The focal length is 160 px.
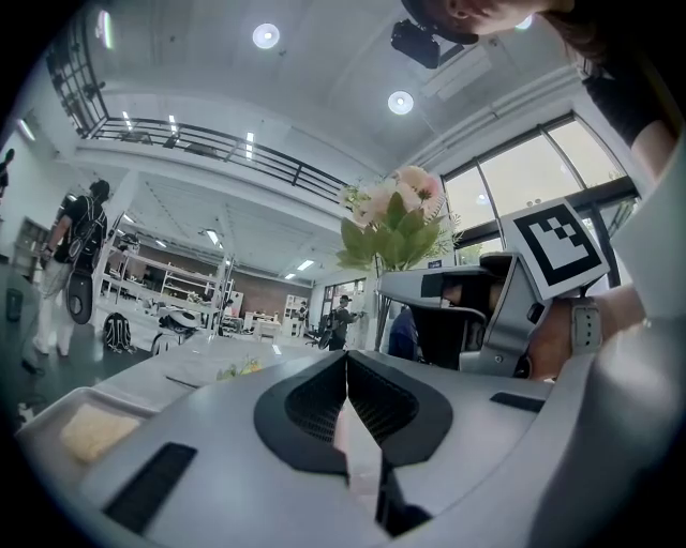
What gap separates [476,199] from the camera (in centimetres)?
241.4

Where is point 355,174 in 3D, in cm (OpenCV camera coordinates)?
(28.2, -248.1, 368.3)

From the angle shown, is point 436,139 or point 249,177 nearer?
point 249,177

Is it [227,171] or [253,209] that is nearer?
[227,171]

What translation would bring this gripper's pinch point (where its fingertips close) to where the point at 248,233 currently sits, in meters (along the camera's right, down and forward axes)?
(-2.288, -1.002, 3.354)

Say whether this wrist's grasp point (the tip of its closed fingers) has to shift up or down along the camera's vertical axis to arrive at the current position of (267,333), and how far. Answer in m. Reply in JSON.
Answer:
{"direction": "down", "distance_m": 1.441}

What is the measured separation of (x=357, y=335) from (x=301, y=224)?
8.231 ft

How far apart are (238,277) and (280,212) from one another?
14.927ft

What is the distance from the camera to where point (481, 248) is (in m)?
2.252

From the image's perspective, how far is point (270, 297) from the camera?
19.501 feet

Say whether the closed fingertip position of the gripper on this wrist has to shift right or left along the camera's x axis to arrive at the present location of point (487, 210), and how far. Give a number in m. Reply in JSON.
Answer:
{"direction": "right", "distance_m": 2.533}

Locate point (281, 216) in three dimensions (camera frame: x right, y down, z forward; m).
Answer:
(-1.001, -0.911, 2.410)

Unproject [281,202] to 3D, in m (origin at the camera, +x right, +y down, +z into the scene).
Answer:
(-0.922, -1.045, 2.183)

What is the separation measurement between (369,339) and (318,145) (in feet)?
14.592

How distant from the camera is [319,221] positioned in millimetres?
2472

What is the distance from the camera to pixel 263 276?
585.0 cm

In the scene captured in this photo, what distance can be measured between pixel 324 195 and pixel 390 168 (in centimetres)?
237.2

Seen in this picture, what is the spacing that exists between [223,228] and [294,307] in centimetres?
378.6

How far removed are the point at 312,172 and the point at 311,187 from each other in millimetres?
368

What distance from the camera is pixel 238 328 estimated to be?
4834mm

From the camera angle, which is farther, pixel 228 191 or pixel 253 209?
pixel 253 209

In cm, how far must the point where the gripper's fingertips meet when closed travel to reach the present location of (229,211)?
355.5

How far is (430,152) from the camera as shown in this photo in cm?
288.1

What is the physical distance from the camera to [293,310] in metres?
5.936

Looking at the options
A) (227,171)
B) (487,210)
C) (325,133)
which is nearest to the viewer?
(227,171)

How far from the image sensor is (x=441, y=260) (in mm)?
2625

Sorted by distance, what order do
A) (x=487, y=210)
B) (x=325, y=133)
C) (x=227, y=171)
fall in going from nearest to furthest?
(x=227, y=171), (x=487, y=210), (x=325, y=133)
